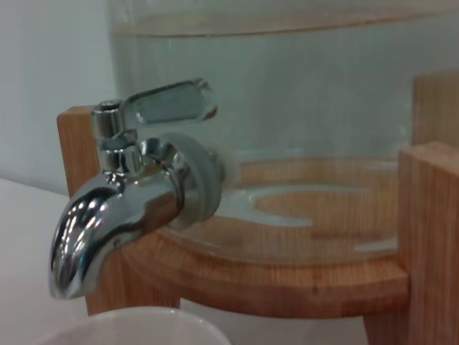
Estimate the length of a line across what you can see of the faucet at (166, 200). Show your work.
True size ≈ 4.3 cm
Edge pixels: (93, 177), (211, 215)
Size in the image = √((211 - 93)² + (215 - 177)²) = 124 px
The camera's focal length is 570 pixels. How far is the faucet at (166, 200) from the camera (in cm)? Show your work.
Depth = focal length × true size / size in the image = 570 × 4.3 / 124 = 19.8 cm
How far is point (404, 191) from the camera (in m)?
0.18
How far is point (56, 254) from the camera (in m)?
0.17
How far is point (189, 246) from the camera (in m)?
0.21
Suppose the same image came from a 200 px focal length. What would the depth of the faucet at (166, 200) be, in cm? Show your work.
Depth = focal length × true size / size in the image = 200 × 4.3 / 124 = 6.9 cm
